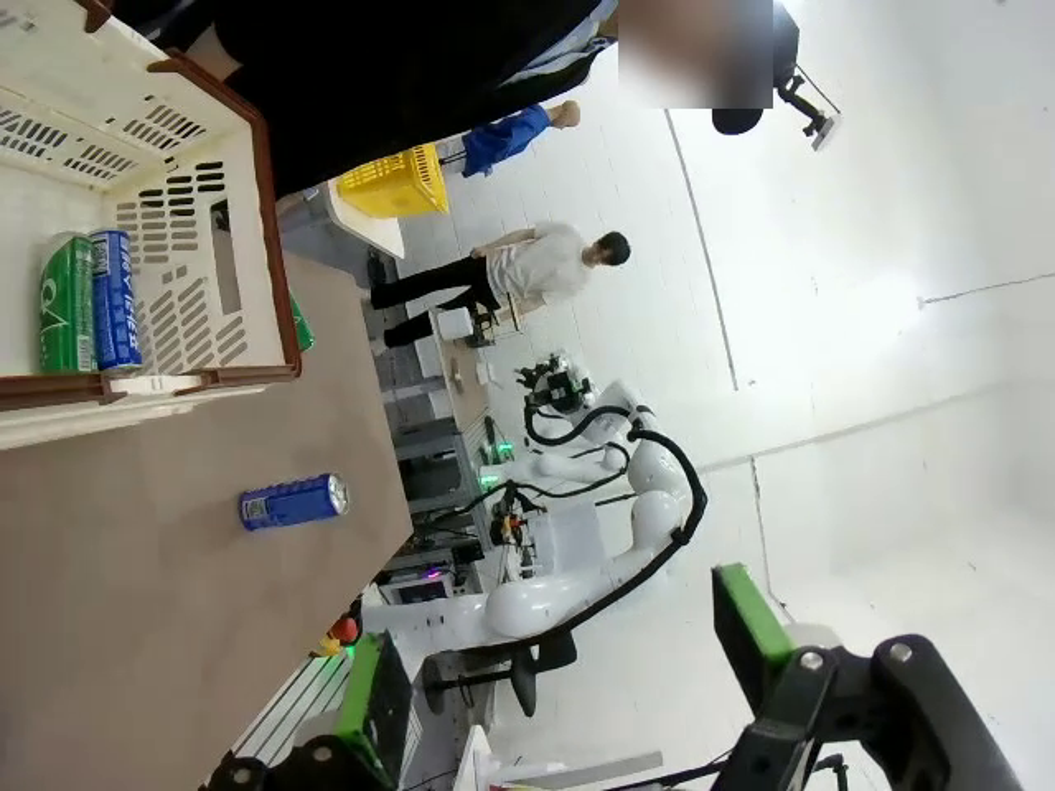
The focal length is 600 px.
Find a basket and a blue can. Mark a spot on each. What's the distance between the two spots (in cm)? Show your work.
Basket: pixel (104, 106), depth ≈ 34.9 cm
Blue can: pixel (317, 498), depth ≈ 70.0 cm
Gap in the image plane ≈ 35.9 cm
Depth gap = 70.0 - 34.9 = 35.1 cm
Distance = sqrt(gap in the image plane^2 + depth gap^2) = sqrt(35.9^2 + 35.1^2) = 50.2 cm
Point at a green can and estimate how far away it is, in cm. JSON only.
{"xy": [68, 333], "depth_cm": 36.3}
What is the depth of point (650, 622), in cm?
357.1
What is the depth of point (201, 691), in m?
0.501
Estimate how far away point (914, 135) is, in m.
3.210
